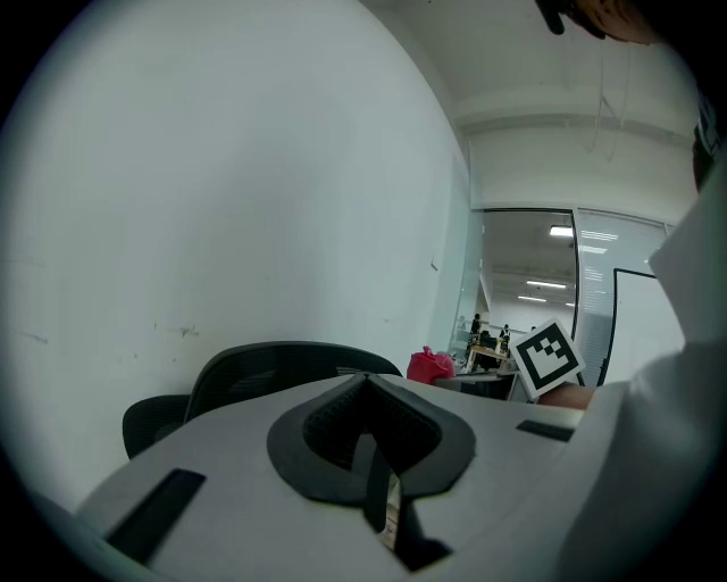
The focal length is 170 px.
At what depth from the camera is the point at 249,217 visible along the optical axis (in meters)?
0.232

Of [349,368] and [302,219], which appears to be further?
[302,219]

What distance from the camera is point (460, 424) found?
5.1 cm

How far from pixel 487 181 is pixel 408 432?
7.227ft

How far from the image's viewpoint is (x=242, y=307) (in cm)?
24.0

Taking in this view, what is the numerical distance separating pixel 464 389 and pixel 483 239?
1.773 metres

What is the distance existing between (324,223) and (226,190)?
0.188 m

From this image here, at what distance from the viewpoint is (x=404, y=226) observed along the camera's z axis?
556mm

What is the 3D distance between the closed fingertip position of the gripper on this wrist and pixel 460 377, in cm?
16.5

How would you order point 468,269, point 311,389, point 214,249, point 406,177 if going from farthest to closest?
1. point 468,269
2. point 406,177
3. point 214,249
4. point 311,389

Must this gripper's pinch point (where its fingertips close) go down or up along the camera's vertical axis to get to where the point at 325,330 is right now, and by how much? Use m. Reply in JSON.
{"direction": "down", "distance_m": 0.034}

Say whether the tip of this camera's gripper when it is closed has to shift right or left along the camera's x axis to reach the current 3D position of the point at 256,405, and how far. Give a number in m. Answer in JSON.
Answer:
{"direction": "left", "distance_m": 0.059}

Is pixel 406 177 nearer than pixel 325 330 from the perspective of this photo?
No

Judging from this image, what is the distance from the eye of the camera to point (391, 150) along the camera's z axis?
18.32 inches

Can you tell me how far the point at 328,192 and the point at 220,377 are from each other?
14.36 inches

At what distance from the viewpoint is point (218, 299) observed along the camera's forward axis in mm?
213

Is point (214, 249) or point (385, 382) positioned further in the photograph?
point (214, 249)

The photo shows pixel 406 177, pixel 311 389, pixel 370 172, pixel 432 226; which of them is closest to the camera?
pixel 311 389

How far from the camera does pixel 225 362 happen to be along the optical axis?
0.452 ft

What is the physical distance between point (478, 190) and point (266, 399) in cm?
214.0

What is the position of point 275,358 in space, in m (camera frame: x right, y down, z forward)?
(-0.107, 0.083, 0.186)

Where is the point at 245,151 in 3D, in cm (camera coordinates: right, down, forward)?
(-19.5, -23.0, 20.3)

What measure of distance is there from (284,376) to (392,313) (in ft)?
1.347

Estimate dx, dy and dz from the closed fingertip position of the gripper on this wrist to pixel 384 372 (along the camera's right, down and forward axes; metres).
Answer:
(0.027, 0.086, 0.165)

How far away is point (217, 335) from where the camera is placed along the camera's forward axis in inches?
8.36

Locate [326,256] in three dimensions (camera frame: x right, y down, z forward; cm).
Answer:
(-7.8, -7.1, 34.9)

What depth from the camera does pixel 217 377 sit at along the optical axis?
0.413 feet
